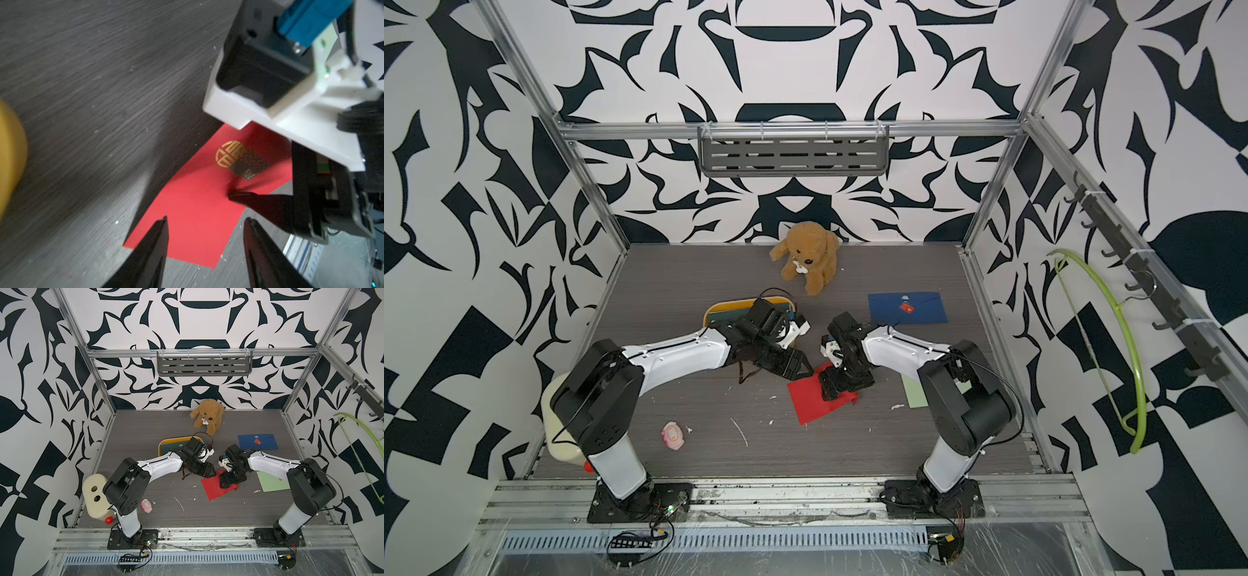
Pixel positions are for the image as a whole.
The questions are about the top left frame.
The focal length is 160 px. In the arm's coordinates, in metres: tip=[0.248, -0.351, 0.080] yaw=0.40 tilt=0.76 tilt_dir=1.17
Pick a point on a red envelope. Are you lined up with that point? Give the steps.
Red envelope: pixel (193, 212)
Spot straight below the gripper: (165, 201)
Offset right in the picture: about 0.027 m
Offset up in the picture: about -0.014 m
Picture right, in the arm's axes = (cos(yaw), sin(yaw)) = (cos(0.40), sin(0.40)) = (0.921, 0.389)
Picture up, in the arm's axes = (-sin(yaw), cos(yaw)) = (-0.389, 0.921)
Move = offset right * picture right + offset up * picture up = 0.027 * (0.921, 0.389) + (-0.014) * (-0.389, 0.921) = (0.030, -0.002) m
Target = tip + move = (0.248, -0.351) + (0.030, -0.002) = (0.278, -0.353) m
Distance to move = sqrt(0.030^2 + (-0.002)^2) = 0.030 m
Lined up (within 0.02 m)? 0.030 >= 0.02, so no
